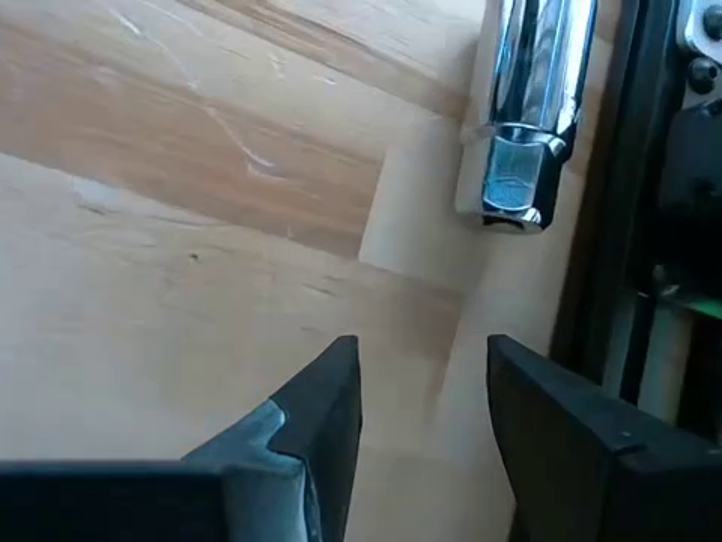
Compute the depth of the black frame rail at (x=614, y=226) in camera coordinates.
5.0 inches
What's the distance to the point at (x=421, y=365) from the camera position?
5.1 inches
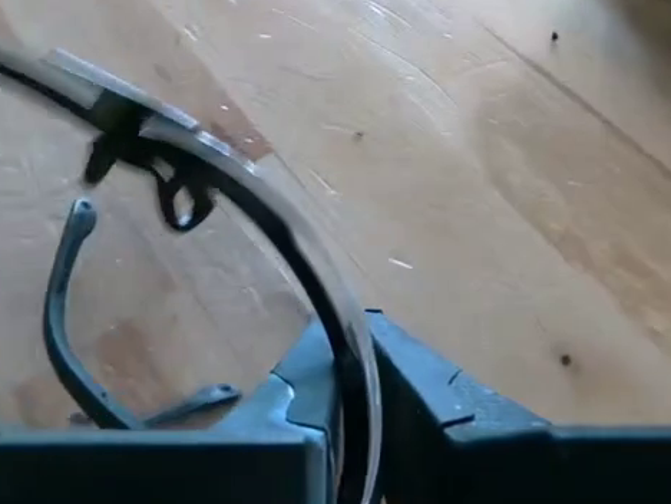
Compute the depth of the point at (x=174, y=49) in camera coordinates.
5.8 inches
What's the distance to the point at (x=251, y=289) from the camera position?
4.6 inches
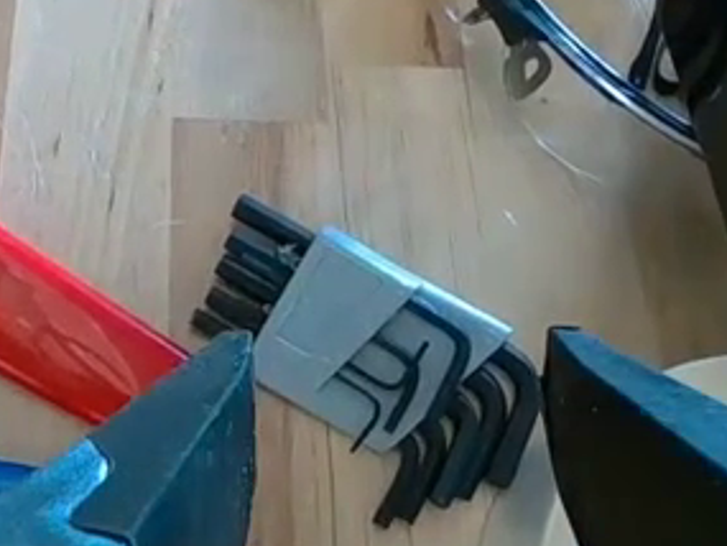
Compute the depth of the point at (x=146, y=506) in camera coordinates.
2.5 inches
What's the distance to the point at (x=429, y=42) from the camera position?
9.8 inches
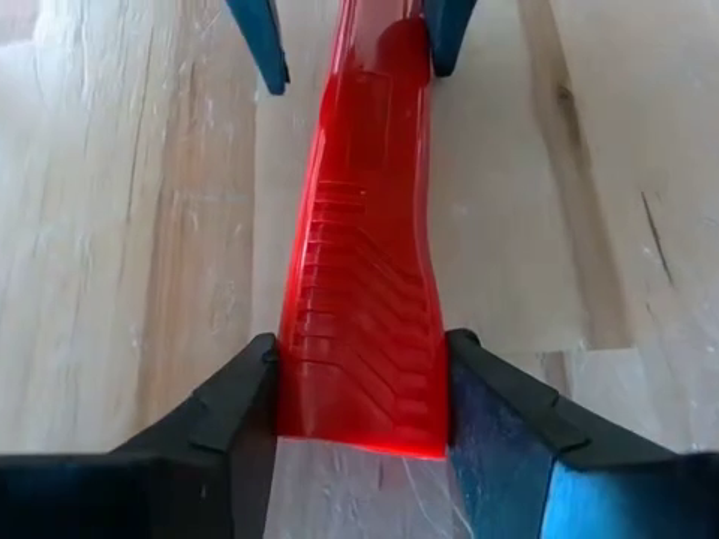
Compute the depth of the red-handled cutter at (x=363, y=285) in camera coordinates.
3.9 inches
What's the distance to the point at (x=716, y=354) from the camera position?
4.0 inches
